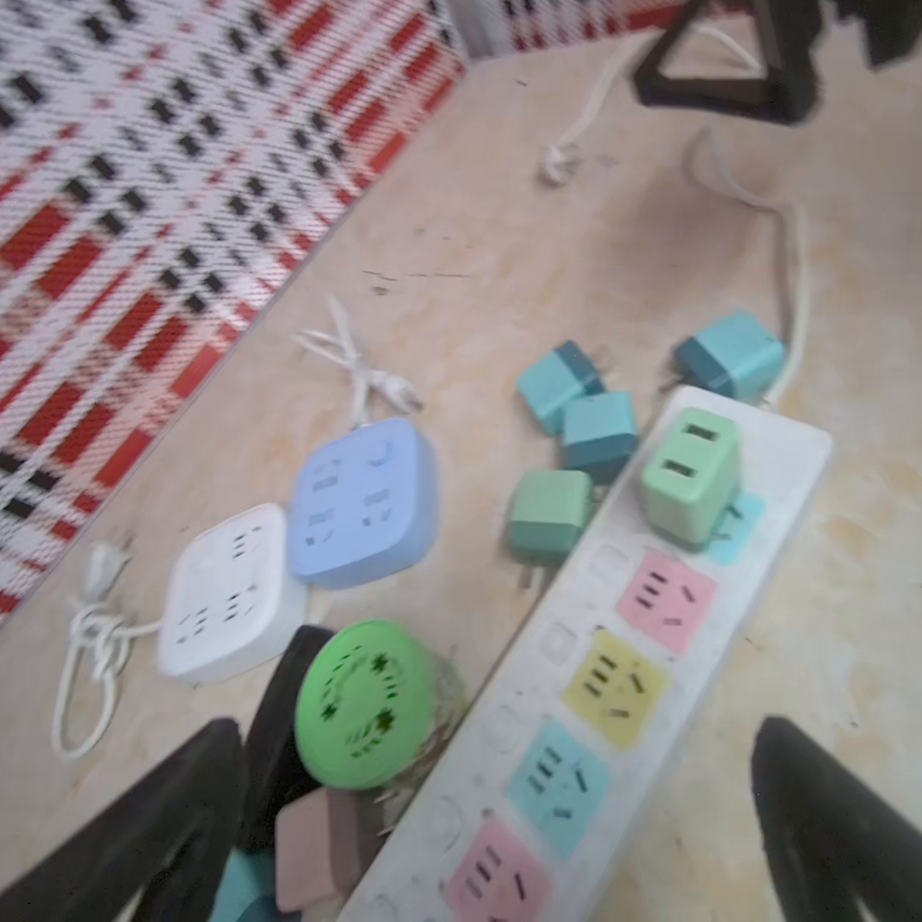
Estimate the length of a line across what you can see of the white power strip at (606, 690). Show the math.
True span: about 7.9 cm
Edges: (518, 635), (683, 738)
Span in pixels = sqrt((683 - 518)^2 + (738 - 635)^2) = 195 px
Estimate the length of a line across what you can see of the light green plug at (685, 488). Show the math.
True span: about 5.2 cm
Edges: (661, 533), (725, 418)
Span in pixels = sqrt((725 - 661)^2 + (533 - 418)^2) = 132 px
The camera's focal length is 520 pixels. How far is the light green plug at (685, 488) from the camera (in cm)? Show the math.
Distance from the camera = focal length * true span / span in pixels = 520 * 5.2 / 132 = 20.5 cm
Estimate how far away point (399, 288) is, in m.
0.492
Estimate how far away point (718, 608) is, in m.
0.219
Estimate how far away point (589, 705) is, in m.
0.220
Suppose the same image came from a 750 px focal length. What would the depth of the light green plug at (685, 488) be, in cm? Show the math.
Distance from the camera = focal length * true span / span in pixels = 750 * 5.2 / 132 = 29.5 cm
